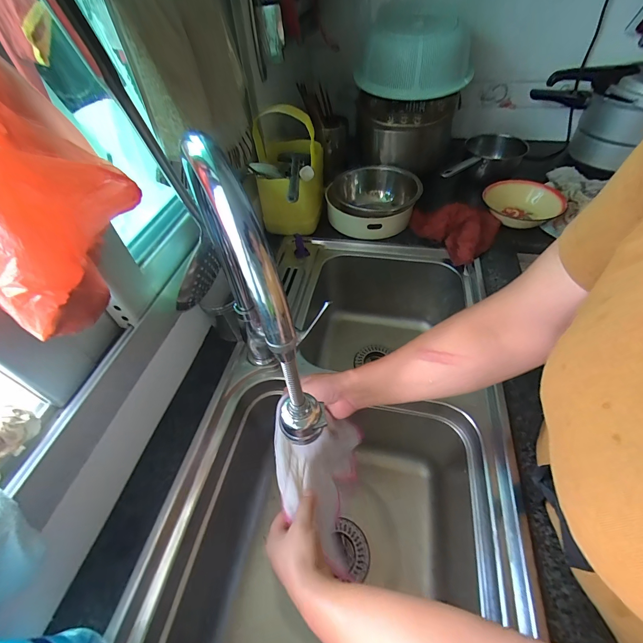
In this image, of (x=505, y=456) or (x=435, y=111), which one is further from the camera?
(x=435, y=111)

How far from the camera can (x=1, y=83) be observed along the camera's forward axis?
0.24 m

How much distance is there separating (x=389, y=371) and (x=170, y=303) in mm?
334

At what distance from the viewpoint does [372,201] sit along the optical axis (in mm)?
805

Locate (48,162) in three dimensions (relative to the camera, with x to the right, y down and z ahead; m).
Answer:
(-0.193, -0.112, 0.227)

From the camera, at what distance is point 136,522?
1.315 feet

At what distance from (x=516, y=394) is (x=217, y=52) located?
76.3 cm

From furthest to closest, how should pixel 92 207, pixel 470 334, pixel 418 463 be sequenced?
1. pixel 418 463
2. pixel 470 334
3. pixel 92 207

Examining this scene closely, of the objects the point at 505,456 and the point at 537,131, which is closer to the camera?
the point at 505,456

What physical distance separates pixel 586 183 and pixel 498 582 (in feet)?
2.79

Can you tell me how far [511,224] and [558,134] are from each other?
61.1 centimetres

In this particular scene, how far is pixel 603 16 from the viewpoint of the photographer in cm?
74.4

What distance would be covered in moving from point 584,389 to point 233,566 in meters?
0.59

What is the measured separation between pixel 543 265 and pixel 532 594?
0.34 metres

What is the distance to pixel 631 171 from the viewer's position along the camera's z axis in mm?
211

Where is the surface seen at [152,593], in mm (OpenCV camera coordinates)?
(-194, 313, 370)

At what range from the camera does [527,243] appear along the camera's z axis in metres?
0.72

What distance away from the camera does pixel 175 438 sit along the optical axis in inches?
19.08

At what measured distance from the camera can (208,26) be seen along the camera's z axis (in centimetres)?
49.0

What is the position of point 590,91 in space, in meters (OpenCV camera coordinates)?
(0.671, -0.574, 0.806)

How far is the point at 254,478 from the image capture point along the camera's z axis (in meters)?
0.61

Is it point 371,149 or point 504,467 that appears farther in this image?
point 371,149

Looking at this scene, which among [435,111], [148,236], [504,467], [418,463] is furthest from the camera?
[435,111]
